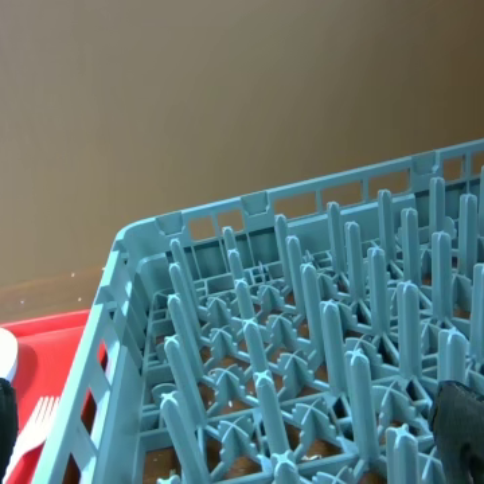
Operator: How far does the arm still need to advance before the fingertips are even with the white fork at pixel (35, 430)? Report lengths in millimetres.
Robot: 184 millimetres
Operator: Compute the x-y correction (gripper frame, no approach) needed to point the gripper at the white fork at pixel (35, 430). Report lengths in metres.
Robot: left 0.155 metres, down 0.216 metres
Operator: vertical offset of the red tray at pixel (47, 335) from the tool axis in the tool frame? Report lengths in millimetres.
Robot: down 230 millimetres
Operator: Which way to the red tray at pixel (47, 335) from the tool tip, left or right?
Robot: left
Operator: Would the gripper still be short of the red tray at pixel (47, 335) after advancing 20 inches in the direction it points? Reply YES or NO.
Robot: NO
